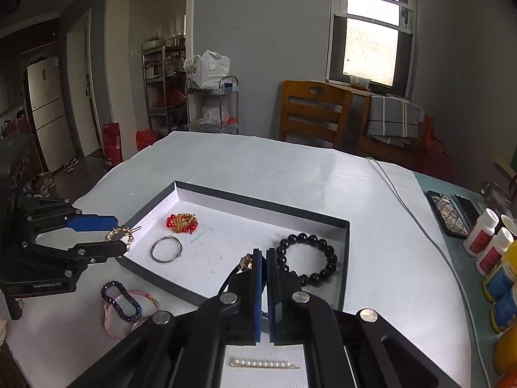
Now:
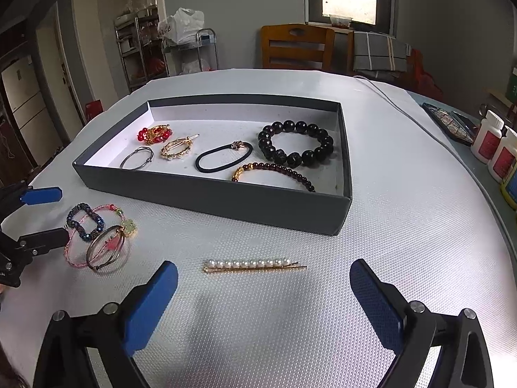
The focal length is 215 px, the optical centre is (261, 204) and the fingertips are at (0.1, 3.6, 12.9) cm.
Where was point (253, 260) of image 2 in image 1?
[265, 361]
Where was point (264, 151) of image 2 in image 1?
[279, 270]
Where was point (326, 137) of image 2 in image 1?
[332, 256]
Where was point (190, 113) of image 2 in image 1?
[214, 204]
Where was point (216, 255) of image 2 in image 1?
[239, 354]
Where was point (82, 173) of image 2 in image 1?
[120, 261]
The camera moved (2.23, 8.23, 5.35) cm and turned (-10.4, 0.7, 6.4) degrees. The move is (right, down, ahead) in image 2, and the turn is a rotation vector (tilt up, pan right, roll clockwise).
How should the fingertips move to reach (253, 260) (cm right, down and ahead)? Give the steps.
In image 1: (265, 361)
Lens distortion: too large to triangulate
Depth ≈ 14.4 cm
Right of the camera ≈ -0.6 cm
Down from the camera ≈ 3.9 cm
Offset = (right, down, depth) − fingertips = (-0.6, 3.9, 14.4) − (0.1, 3.6, 12.9) = (-0.7, 0.3, 1.5) cm
Between the fingers? maybe
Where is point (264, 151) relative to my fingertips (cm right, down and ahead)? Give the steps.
In image 1: (279, 270)
Lens distortion: small
With the camera's turn undone = (279, 270) rotated by (10.4, -0.7, -6.4) degrees = (281, 227)
Disparity in y = 227 − 151 = 76 px
Pixels from centre = 227 − 204 = 23 px
Depth = (focal length × move down − pixels from centre × move ahead) ÷ disparity = (215 × 8.23 − 23 × 5.35) ÷ 76 = (1769.45 − 123.05) ÷ 76 = 1646.4 ÷ 76 = 21.7 cm
Right of the camera = (x − centre x) × depth ÷ focal length = (264 − 261) × 21.7 ÷ 215 = 0.3 cm
Down from the camera = (y − centre y) × depth ÷ focal length = (151 − 204) × 21.7 ÷ 215 = -5.3 cm
Offset = (right, down, depth) − fingertips = (0.3, -5.3, 21.7) − (0.1, 3.6, 12.9) = (0.2, -8.9, 8.8) cm
Between the fingers? no
